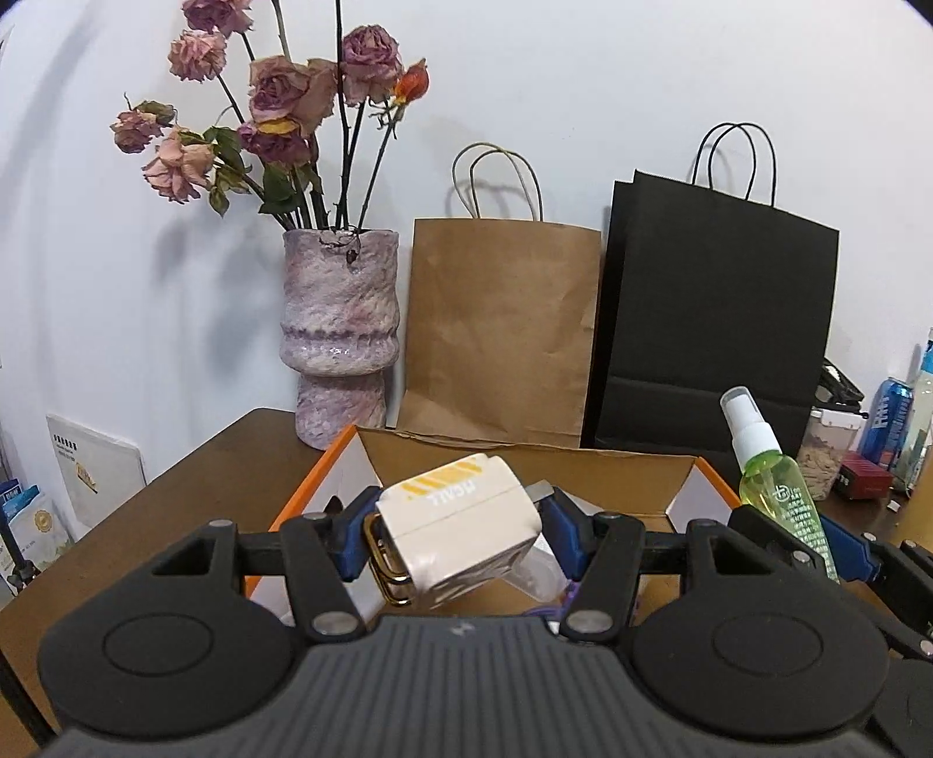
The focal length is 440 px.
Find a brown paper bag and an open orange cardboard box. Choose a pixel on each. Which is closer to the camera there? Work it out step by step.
Brown paper bag: at (502, 326), depth ≈ 44.3 cm
Open orange cardboard box: at (327, 467), depth ≈ 30.8 cm
Depths: 30.8 < 44.3
Closer to the camera: open orange cardboard box
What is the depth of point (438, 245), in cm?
45.6
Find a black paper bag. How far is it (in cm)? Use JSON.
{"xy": [712, 314], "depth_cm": 36.8}
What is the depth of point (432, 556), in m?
0.113
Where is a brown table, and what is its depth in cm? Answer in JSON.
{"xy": [193, 484], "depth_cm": 36.6}
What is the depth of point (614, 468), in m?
0.375
